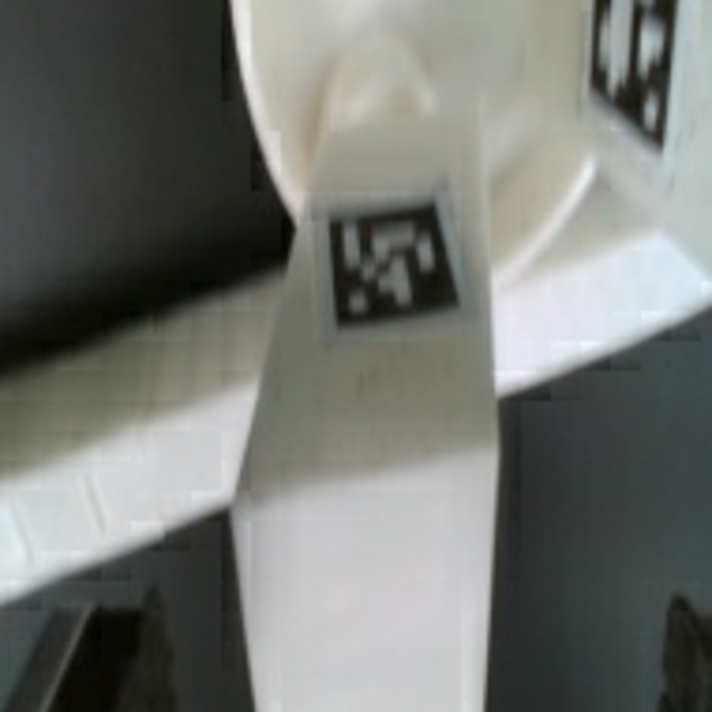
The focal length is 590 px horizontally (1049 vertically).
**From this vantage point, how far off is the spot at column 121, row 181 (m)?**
0.173

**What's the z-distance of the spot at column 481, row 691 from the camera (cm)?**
9.5

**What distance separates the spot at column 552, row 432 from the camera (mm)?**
225

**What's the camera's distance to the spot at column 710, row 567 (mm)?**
263

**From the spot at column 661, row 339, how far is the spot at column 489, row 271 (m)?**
0.150

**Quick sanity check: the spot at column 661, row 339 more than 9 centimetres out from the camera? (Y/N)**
Y.

